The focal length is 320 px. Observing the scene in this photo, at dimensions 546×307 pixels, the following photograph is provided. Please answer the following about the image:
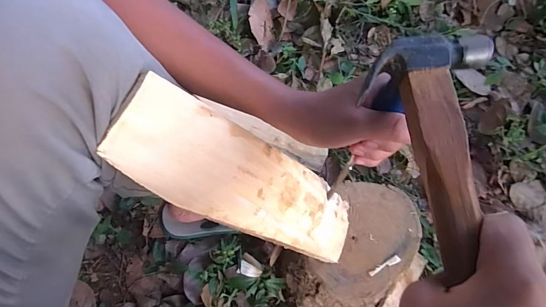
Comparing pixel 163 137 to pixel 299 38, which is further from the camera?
pixel 299 38

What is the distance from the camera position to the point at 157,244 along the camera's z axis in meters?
0.583

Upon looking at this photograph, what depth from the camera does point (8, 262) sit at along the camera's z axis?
25.2 cm

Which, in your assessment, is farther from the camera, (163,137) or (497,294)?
(163,137)

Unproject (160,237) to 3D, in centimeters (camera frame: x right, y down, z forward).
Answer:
(-20.8, 15.4, 59.0)

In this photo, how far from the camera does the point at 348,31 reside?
0.830 metres

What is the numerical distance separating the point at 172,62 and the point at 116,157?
105 millimetres

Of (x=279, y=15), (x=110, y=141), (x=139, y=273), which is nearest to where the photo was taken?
(x=110, y=141)

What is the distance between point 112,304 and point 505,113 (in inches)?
33.63

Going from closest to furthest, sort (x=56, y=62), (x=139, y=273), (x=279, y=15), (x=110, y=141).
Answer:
1. (x=56, y=62)
2. (x=110, y=141)
3. (x=139, y=273)
4. (x=279, y=15)

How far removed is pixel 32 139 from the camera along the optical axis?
0.180 metres

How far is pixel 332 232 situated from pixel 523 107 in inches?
23.12

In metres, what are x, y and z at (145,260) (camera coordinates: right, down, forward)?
(-0.228, 0.192, 0.574)

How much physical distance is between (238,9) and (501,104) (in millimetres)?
625

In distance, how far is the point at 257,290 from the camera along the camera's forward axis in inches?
22.24

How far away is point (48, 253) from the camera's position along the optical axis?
27.2 centimetres

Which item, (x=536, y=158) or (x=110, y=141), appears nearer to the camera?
(x=110, y=141)

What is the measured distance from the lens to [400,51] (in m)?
0.216

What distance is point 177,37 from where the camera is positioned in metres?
0.286

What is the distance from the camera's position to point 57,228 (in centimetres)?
25.5

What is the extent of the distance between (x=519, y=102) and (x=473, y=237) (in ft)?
2.325

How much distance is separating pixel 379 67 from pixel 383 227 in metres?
0.355

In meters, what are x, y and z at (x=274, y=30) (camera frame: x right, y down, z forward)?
(0.003, -0.297, 0.779)
